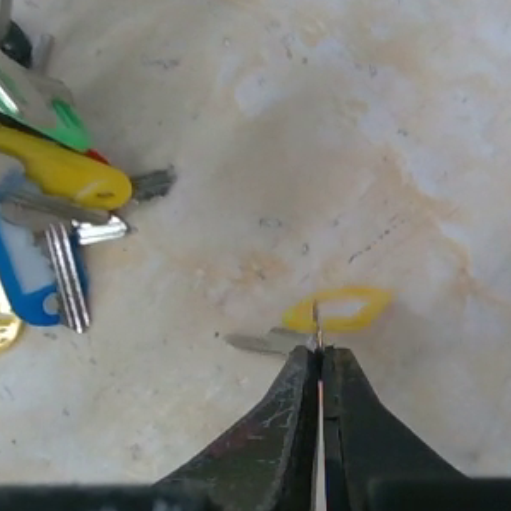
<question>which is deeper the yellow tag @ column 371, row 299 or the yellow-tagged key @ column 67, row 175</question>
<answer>The yellow tag, it's more distant.</answer>
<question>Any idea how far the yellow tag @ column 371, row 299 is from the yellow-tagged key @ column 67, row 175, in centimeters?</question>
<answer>9.0 centimeters</answer>
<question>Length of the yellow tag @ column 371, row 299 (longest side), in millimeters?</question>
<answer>Estimated 31 millimeters.</answer>
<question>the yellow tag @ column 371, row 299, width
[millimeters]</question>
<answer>Around 13 millimeters across.</answer>
